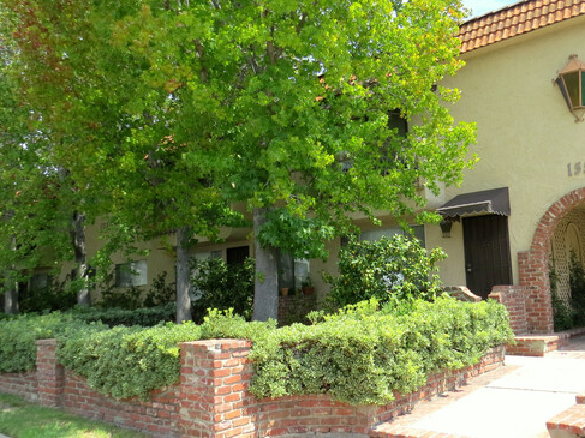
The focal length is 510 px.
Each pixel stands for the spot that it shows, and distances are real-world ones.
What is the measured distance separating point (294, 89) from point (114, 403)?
16.4 ft

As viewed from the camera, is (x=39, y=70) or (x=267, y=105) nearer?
(x=267, y=105)

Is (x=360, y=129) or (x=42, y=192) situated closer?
(x=360, y=129)

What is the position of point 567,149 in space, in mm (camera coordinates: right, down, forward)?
(5656, -1434, 10142)

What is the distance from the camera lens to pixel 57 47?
9840mm

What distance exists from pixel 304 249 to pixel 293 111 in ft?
7.67

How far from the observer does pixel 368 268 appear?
381 inches

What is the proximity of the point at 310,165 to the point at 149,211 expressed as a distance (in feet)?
16.7

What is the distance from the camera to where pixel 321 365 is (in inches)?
217

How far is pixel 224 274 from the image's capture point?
45.9 feet

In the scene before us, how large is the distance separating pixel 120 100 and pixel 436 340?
23.8 feet

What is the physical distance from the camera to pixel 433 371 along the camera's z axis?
6388 mm

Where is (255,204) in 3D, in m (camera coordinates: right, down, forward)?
(-0.58, -0.23, 8.15)

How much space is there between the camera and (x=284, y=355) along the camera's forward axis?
5532mm

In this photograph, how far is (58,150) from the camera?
10.8 m

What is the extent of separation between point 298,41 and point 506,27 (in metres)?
5.86

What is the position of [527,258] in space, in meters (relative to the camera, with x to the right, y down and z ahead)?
(4.96, 0.84, 10.46)

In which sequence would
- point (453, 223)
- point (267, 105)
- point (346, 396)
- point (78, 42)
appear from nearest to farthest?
point (346, 396) → point (267, 105) → point (78, 42) → point (453, 223)

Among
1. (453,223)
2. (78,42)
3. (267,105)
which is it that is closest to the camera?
(267,105)

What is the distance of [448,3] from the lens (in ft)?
30.4

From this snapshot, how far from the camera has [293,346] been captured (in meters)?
5.63

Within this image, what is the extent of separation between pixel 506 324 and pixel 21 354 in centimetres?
771

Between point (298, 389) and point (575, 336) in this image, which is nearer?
point (298, 389)
